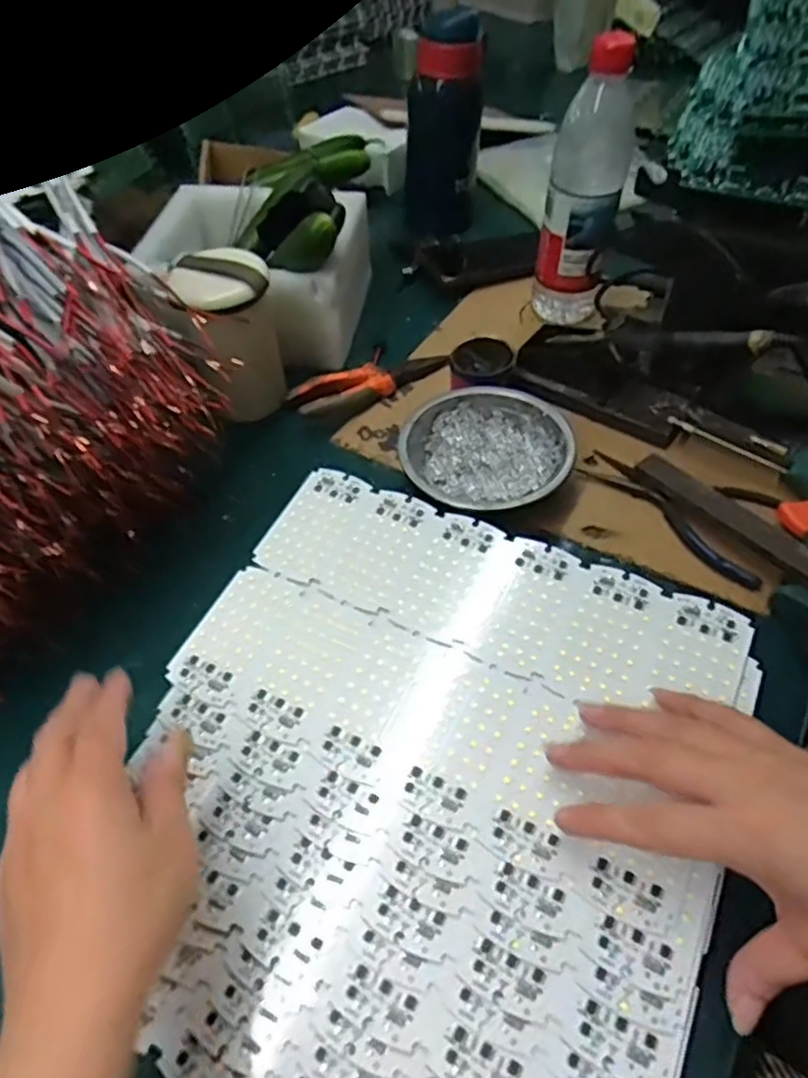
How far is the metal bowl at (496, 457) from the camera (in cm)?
51.7
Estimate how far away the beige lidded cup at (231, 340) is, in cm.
54.8
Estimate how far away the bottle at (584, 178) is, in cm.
57.9
